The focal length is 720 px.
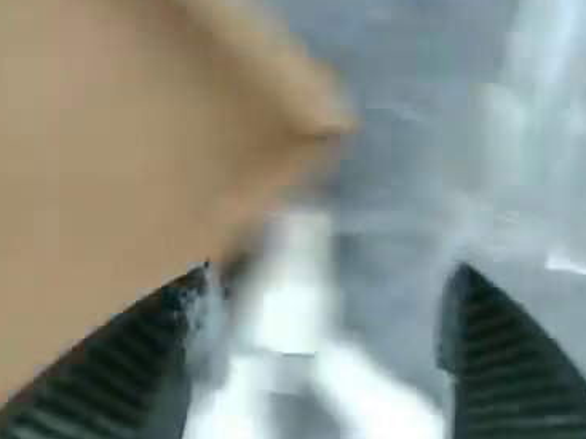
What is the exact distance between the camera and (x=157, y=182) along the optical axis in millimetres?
190

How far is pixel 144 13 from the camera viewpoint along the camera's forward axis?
17.6cm

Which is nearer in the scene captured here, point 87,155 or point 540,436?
point 540,436

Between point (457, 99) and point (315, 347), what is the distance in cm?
7.6

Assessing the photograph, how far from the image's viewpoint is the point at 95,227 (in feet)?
0.633

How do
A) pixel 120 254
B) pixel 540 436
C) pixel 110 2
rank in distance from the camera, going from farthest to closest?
pixel 120 254 > pixel 110 2 > pixel 540 436

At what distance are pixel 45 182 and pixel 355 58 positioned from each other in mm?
88

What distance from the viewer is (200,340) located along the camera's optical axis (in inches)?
4.98

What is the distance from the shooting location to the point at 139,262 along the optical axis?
0.645 ft

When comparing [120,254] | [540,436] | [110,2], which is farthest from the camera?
[120,254]

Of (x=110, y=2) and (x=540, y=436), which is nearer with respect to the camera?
(x=540, y=436)

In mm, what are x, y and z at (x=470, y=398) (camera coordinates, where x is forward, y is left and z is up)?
(98, -23, -23)

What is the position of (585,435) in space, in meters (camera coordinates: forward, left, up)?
(0.090, -0.034, -0.025)

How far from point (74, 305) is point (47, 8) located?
0.265ft

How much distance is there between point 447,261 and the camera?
0.203 m

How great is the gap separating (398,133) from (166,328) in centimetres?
9.8

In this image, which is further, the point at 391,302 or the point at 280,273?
the point at 391,302

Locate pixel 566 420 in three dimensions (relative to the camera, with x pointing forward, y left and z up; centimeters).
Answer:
(9.3, -3.3, -2.4)

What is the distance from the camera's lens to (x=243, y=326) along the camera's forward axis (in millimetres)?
188

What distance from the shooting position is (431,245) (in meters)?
0.202

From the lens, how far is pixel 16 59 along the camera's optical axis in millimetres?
178

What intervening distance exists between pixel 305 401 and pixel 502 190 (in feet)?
0.267

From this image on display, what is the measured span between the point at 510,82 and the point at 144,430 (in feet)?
0.445
